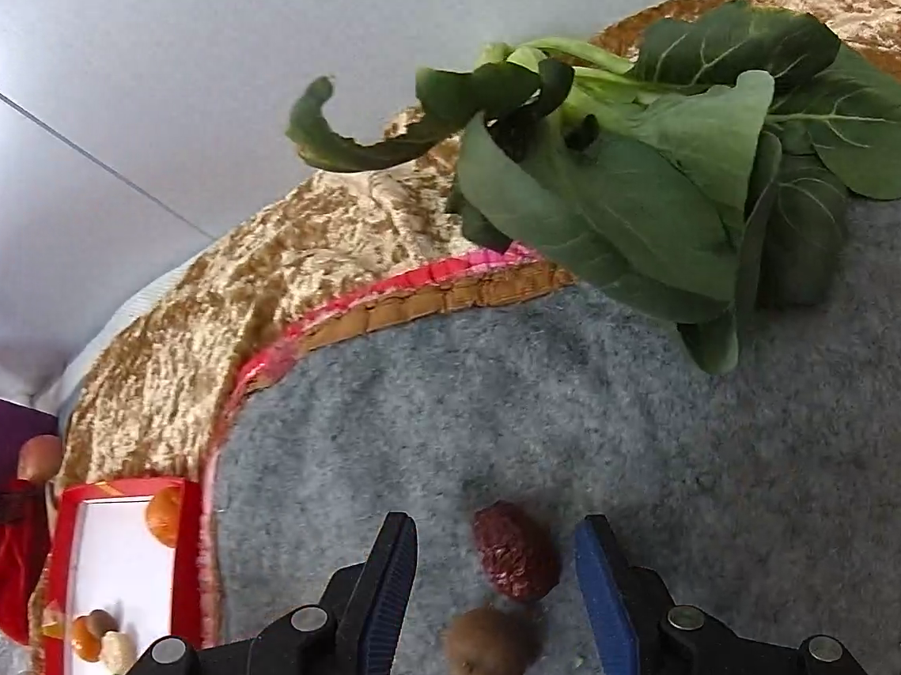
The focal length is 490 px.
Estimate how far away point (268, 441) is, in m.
0.188
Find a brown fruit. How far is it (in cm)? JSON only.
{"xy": [486, 650], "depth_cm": 12.0}
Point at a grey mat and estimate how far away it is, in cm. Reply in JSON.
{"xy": [796, 490], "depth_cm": 10.1}
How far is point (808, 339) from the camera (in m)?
0.103
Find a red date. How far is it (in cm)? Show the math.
Location: (515, 551)
Edges: (481, 567), (552, 535)
Size in pixels = sqrt((552 - 481)^2 + (567 - 535)^2) = 78 px
Actual size: about 2.2 cm
Distance from the camera = focal length * actual size / size in pixels = 490 * 2.2 / 78 = 13.8 cm
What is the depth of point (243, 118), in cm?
23.0
